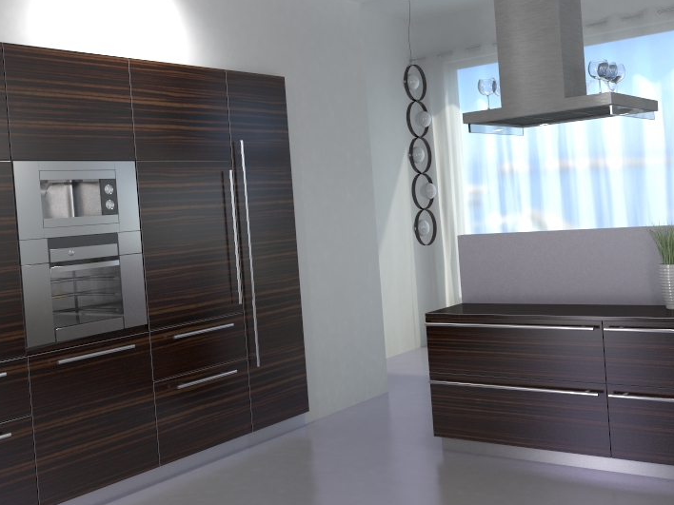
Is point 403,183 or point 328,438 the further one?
point 403,183

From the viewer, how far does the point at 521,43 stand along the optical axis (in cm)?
524

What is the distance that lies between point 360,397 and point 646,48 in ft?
13.2

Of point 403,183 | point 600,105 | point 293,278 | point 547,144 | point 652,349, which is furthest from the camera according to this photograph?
point 403,183

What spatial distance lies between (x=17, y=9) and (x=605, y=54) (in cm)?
544

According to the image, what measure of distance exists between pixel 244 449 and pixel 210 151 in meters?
1.96

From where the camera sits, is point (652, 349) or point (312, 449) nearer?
point (652, 349)

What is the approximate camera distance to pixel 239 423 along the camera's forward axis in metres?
5.51

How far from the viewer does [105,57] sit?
473 centimetres

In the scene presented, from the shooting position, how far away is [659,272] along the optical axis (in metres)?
4.64

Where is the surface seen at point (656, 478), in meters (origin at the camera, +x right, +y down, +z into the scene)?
(1.67, 1.18, 4.48)

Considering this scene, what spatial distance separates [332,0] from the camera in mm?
6545

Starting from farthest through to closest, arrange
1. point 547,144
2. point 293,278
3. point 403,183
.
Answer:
1. point 403,183
2. point 547,144
3. point 293,278

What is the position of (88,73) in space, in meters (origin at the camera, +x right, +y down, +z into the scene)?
(-1.38, -0.99, 4.63)

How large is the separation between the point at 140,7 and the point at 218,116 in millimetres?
836

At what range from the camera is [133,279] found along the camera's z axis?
4.85 metres

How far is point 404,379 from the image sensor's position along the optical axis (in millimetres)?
7425

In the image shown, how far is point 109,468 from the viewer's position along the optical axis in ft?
15.4

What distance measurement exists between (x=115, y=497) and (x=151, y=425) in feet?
1.43

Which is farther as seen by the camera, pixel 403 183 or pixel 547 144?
pixel 403 183

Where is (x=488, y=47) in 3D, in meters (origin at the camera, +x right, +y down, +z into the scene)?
(1.53, -2.07, 8.46)

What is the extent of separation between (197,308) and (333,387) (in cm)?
160

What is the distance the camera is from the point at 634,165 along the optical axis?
7.72 metres
